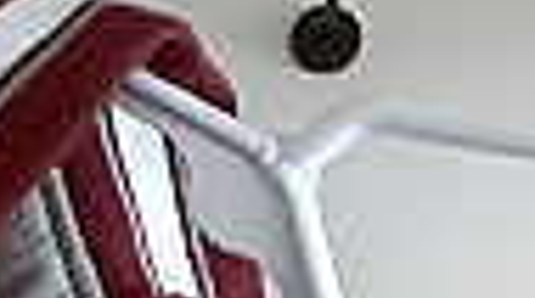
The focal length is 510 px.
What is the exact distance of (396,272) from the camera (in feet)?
1.021

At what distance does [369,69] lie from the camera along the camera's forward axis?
317 millimetres

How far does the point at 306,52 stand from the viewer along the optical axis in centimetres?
30.6

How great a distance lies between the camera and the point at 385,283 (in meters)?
0.312

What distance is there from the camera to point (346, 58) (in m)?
0.307
